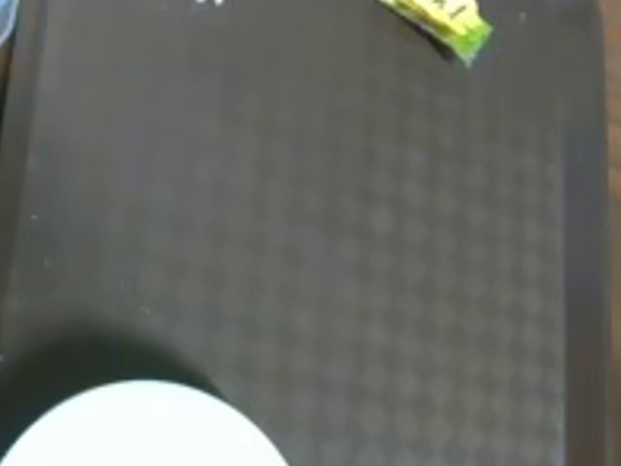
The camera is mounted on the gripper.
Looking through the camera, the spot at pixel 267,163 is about 43.6 centimeters away.
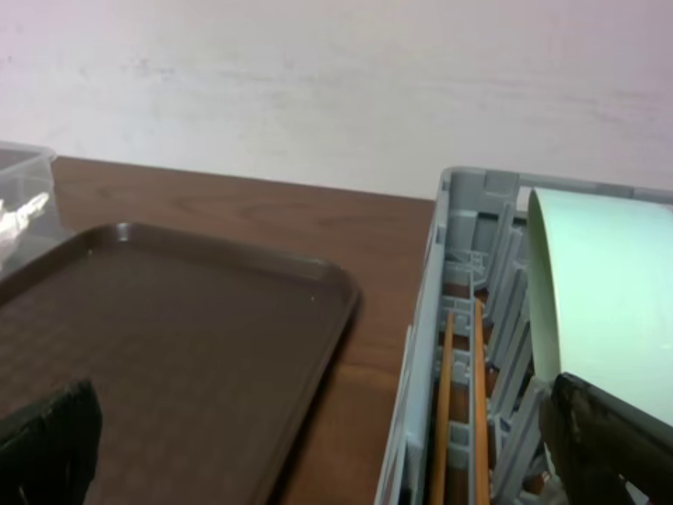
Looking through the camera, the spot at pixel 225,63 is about 57.1 centimeters away.
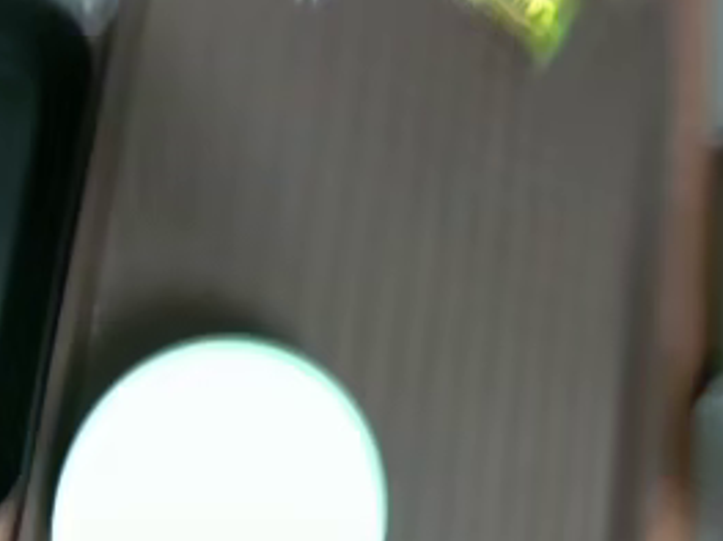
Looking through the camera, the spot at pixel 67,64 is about 31.9 centimeters away.
